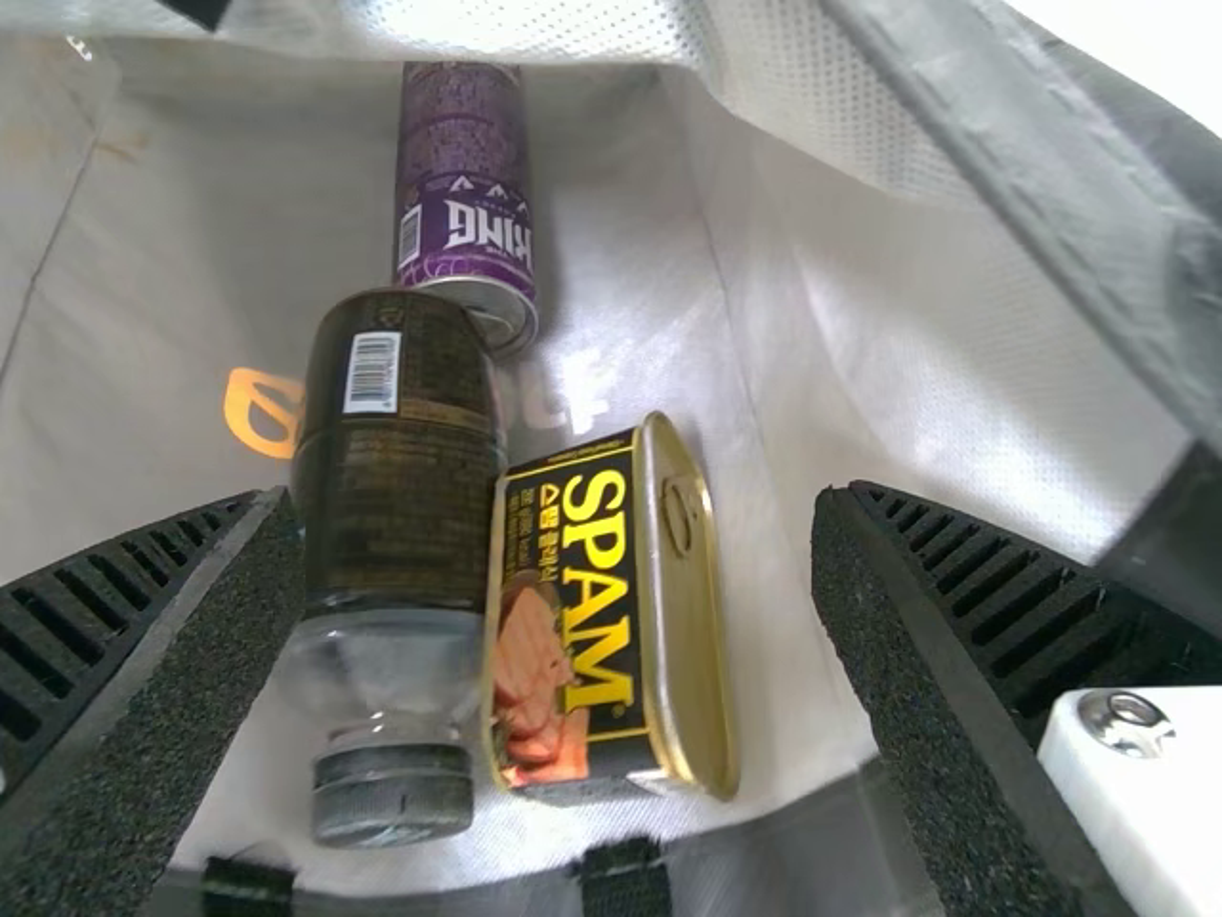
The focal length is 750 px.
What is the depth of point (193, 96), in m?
0.352
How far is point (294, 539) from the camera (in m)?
0.112
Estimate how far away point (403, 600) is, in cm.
18.9
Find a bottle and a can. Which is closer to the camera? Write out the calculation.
Bottle: pixel (400, 495), depth ≈ 20.1 cm
Can: pixel (459, 182), depth ≈ 26.4 cm
Compare the depths: 20.1 < 26.4
Answer: bottle
